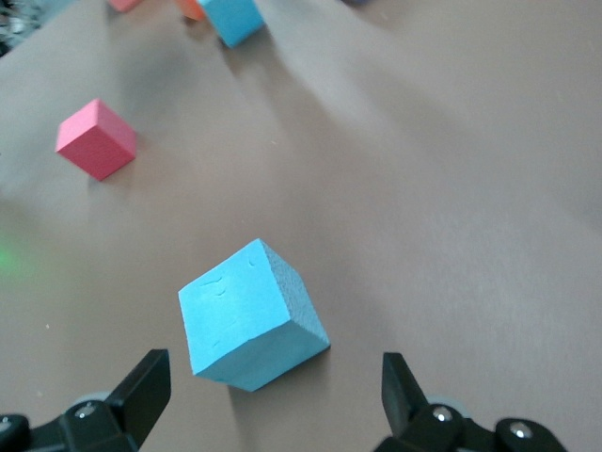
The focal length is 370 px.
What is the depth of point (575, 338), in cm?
18.2
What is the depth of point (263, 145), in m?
0.36
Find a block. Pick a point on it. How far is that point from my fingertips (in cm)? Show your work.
Where the fingertips would meet: pixel (279, 360), depth ≈ 16.4 cm
Block: pixel (251, 322), depth ≈ 19.6 cm
Ahead = object depth − fingertip depth = 19.6 − 16.4 = 3.2 cm
Right of the fingertips ≈ -1.7 cm
Down from the fingertips ≈ -0.9 cm
Straight-line distance = √(ahead² + right² + down²) = √(3.2² + (-1.7)² + (-0.9)²) = 3.7 cm
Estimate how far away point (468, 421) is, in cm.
10.3
